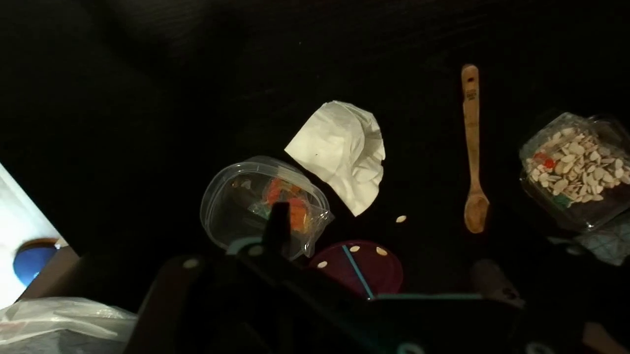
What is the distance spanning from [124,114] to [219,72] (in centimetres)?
15.2

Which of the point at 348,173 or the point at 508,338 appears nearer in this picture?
the point at 508,338

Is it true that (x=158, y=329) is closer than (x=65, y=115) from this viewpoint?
Yes

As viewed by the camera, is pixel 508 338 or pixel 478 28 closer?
pixel 508 338

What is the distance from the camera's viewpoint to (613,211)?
1.859 feet

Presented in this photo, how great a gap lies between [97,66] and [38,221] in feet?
4.30

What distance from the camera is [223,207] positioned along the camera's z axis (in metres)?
0.52

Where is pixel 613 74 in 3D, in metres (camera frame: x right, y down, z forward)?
(0.410, -0.144, 0.501)

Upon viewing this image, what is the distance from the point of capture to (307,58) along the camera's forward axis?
477 mm

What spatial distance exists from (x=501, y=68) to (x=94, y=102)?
0.56 m

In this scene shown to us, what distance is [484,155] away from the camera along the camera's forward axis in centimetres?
56.2

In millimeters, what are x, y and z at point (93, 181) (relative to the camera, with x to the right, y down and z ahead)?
(-350, 5, 566)

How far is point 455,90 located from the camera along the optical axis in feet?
1.66

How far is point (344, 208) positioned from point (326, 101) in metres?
0.19

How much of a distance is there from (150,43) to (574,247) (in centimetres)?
49.3

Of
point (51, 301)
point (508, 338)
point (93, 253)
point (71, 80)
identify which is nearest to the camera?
point (508, 338)

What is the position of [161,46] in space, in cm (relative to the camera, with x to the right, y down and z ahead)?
(-20.0, -16.9, 46.3)

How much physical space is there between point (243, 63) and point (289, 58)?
0.06m

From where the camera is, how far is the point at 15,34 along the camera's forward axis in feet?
1.47

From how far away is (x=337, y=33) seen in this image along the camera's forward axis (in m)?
0.46

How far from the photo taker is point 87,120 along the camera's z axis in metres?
0.51

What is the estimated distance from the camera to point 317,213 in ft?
1.66

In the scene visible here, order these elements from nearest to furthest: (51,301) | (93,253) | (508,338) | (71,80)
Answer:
(508,338) < (51,301) < (71,80) < (93,253)
